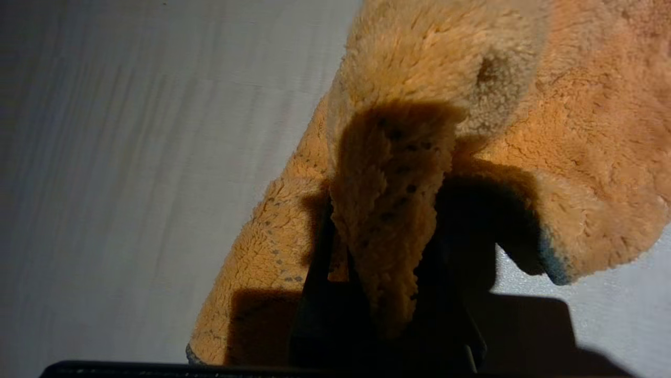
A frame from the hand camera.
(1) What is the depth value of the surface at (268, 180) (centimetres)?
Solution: Its depth is about 14.0 centimetres.
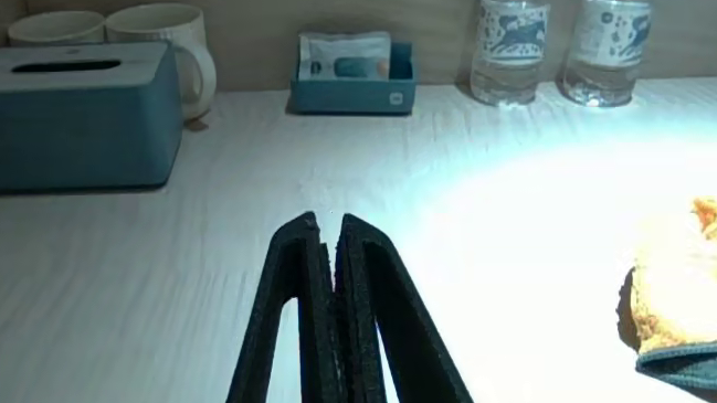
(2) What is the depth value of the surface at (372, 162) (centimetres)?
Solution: Its depth is about 61.1 centimetres.
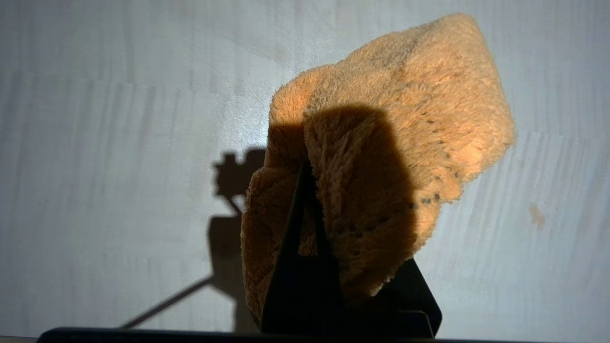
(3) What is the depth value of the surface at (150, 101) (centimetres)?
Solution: Its depth is about 23.0 centimetres.
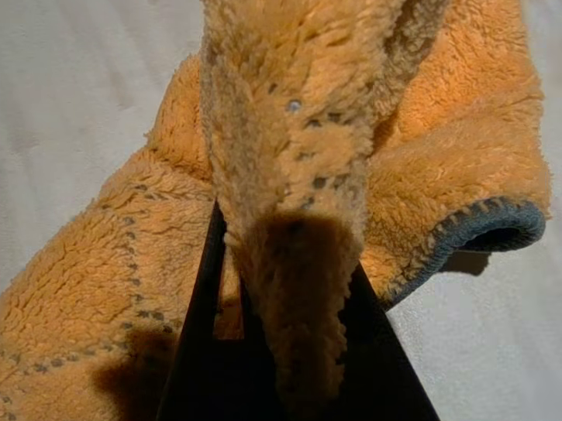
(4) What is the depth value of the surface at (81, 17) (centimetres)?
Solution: Its depth is about 15.2 centimetres.
